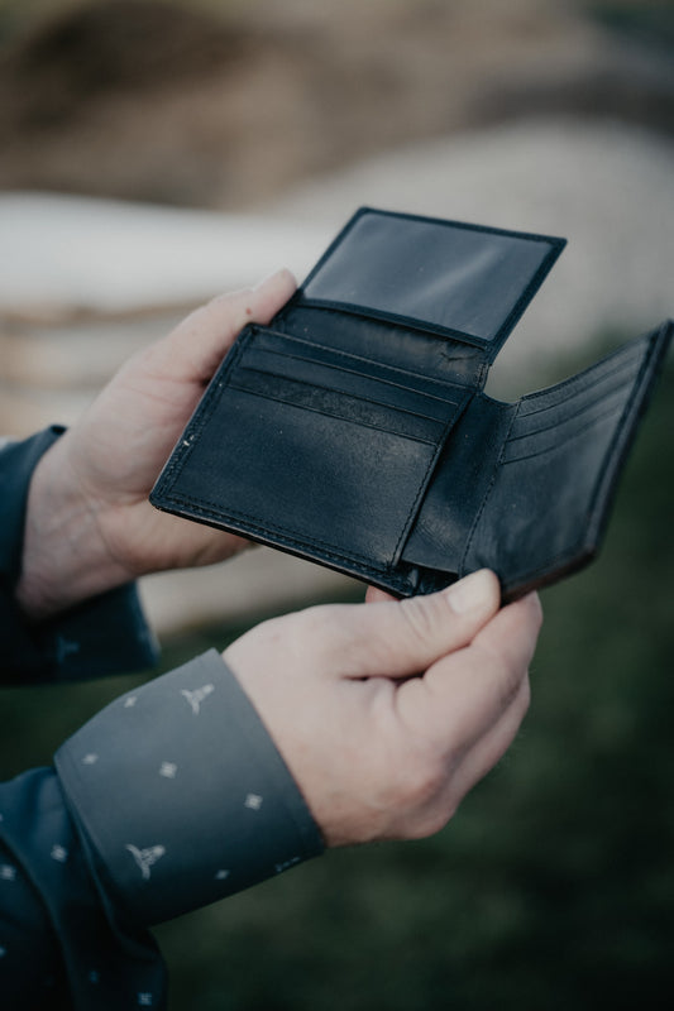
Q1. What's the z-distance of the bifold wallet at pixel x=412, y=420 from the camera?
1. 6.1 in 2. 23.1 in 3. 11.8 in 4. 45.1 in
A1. 2

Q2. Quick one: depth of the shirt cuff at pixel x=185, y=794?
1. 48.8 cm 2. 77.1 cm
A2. 1

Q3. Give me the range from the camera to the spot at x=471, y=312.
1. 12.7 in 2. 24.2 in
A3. 2

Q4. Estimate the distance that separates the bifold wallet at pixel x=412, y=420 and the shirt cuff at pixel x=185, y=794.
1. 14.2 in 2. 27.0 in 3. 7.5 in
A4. 3

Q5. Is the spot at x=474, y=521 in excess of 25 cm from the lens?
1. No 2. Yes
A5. 2

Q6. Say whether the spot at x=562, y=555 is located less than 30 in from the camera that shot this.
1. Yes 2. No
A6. 1

